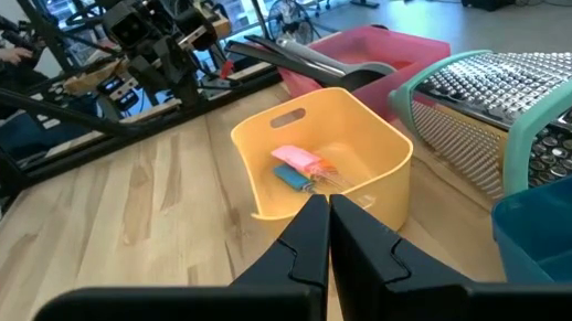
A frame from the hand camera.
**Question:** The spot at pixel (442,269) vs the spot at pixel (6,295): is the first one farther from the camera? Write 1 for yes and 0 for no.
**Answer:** 0

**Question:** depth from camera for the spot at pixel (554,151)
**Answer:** 32.7 cm

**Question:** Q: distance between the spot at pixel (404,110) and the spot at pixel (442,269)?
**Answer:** 35.6 cm

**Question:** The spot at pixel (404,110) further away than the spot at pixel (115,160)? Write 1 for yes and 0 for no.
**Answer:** 0

